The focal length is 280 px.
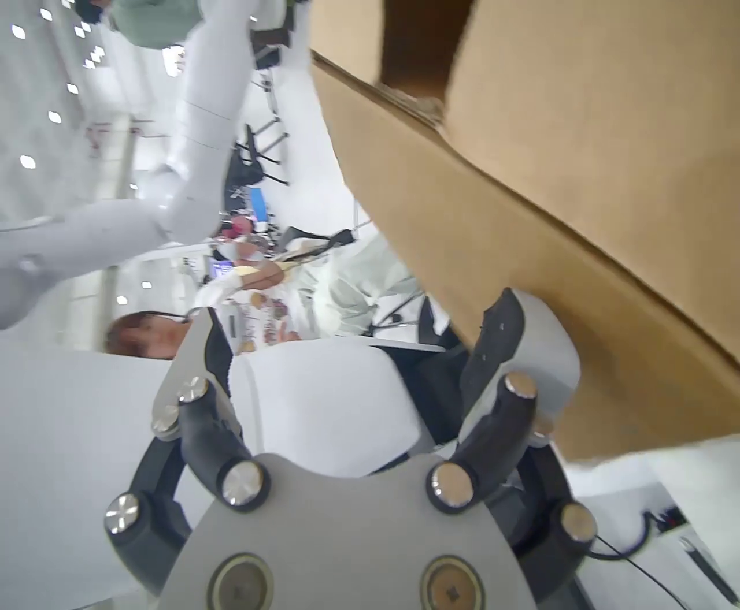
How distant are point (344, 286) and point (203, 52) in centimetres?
53.6

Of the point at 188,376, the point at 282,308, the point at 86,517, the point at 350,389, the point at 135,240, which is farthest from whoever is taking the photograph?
the point at 282,308

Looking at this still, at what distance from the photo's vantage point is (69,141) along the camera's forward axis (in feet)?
14.222

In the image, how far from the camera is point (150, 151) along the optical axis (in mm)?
5003

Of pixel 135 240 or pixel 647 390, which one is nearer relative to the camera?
pixel 647 390

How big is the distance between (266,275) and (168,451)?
1022 mm

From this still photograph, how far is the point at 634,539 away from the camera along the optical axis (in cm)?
70.2

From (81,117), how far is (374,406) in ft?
24.248

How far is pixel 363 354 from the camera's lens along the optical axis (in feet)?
1.255

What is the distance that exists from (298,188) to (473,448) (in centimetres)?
295.9

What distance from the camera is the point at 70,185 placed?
432.0cm

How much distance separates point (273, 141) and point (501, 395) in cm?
361.7

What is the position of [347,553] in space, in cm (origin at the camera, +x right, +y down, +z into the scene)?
(-0.2, 4.7, 4.7)

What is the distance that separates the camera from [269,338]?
101.0 cm

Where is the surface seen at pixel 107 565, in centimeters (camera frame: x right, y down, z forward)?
(-19.1, 20.7, 17.7)

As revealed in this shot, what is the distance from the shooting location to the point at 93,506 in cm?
18.3

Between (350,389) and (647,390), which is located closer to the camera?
(647,390)

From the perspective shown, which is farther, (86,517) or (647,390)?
(86,517)

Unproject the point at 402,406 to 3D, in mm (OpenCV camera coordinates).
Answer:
(53, 146, 353)

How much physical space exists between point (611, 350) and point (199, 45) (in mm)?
469

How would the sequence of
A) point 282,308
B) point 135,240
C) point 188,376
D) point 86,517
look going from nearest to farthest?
1. point 188,376
2. point 86,517
3. point 135,240
4. point 282,308

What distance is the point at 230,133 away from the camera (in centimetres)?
37.6

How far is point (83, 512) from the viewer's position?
179 millimetres
